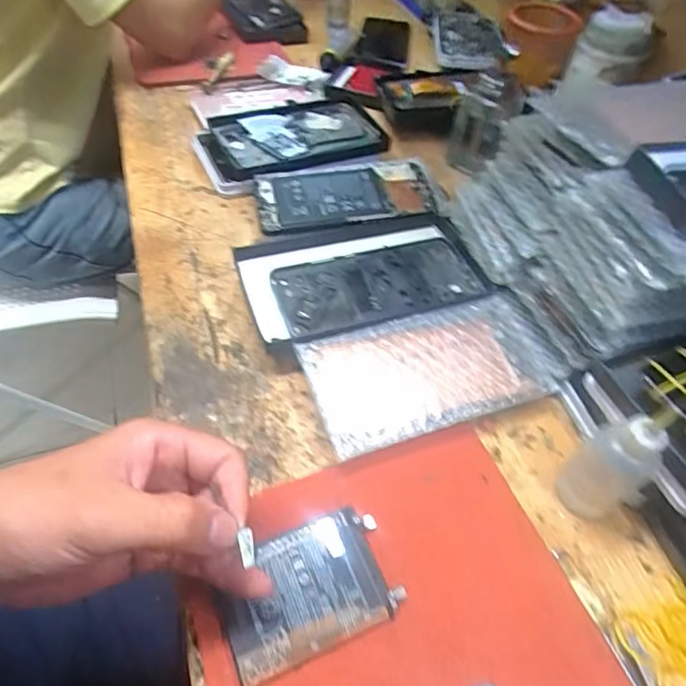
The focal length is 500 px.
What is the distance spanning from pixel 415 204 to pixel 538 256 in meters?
0.129

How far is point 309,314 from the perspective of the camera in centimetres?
38.2

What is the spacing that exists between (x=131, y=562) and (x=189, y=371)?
14.8cm

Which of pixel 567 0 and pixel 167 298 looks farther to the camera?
pixel 567 0

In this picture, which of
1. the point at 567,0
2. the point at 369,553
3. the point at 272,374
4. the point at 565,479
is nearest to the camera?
the point at 369,553

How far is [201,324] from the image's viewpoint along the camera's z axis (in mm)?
395

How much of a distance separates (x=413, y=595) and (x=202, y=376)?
7.94 inches

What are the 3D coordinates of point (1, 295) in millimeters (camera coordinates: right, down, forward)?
(-521, -72, 765)

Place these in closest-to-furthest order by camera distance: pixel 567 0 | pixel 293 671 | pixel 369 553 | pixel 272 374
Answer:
pixel 293 671 → pixel 369 553 → pixel 272 374 → pixel 567 0

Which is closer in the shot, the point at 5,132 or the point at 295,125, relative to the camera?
the point at 295,125

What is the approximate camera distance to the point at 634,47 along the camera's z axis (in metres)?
0.487

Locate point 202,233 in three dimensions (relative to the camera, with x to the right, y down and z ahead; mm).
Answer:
(-129, -100, 460)

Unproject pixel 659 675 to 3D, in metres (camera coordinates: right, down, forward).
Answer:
(0.168, 0.176, 0.267)

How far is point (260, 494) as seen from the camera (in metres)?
0.313

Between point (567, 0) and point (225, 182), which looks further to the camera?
point (567, 0)

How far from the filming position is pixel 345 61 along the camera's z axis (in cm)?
64.2

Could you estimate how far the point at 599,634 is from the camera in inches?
10.93

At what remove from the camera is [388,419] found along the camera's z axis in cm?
32.7

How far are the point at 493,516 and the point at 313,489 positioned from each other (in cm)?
11.4

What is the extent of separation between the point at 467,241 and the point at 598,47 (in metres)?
0.264

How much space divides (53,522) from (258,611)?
12.0 cm

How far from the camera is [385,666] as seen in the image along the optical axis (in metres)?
0.259

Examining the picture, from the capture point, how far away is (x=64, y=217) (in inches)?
26.31
